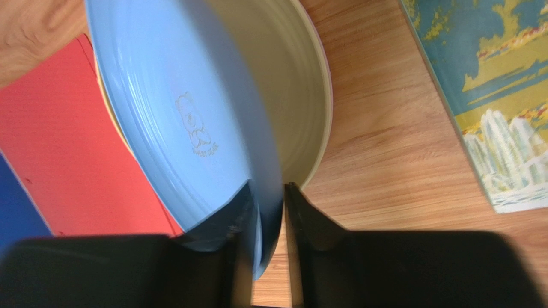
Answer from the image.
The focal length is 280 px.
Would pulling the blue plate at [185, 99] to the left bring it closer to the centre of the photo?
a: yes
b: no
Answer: b: no
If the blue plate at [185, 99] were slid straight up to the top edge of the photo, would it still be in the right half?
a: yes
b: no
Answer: b: no
